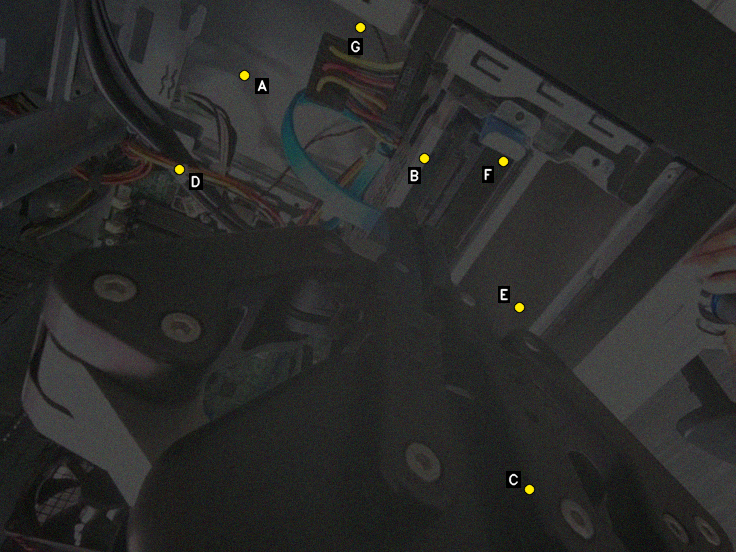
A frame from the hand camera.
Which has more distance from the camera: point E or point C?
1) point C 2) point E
2)

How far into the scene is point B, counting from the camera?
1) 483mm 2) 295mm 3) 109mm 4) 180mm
4)

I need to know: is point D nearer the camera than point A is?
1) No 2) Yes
2)

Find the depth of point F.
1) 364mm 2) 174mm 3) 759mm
2)

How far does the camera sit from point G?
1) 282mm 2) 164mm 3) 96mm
1)

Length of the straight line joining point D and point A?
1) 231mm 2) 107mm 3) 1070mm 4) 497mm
2)

